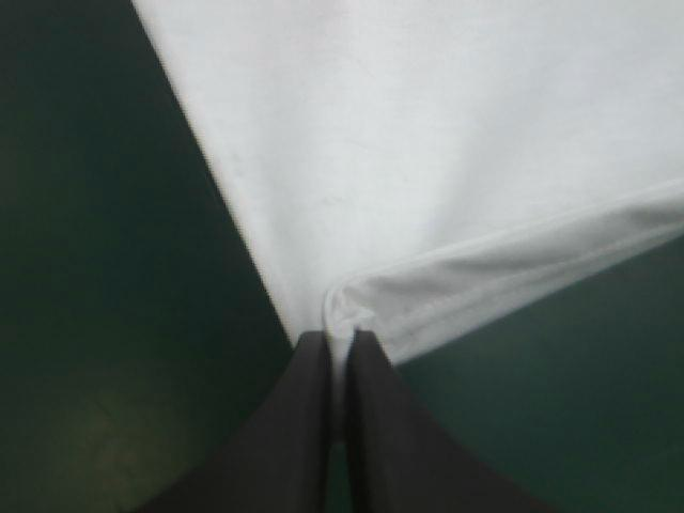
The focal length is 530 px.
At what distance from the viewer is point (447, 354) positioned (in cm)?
21.6

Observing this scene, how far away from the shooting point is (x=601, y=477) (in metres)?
0.208

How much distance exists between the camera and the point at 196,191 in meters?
0.233

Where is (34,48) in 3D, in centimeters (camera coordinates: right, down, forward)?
(-13.9, -8.3, 24.5)

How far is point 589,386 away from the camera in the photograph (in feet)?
0.705

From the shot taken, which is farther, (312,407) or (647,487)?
(647,487)

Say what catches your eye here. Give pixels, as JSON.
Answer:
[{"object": "T-shirt", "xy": [449, 160]}]

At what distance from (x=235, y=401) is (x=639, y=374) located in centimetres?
16.4

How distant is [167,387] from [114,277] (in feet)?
0.171

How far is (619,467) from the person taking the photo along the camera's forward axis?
0.208 m

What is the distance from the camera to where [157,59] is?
9.61 inches

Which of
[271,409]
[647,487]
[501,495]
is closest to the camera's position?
[501,495]

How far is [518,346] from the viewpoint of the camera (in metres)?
0.217

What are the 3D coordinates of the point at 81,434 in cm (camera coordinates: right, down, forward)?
(-10.3, 8.2, 21.5)

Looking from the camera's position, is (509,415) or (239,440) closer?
(239,440)

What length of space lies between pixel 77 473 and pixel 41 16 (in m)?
0.202

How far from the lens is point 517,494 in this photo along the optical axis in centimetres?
6.2
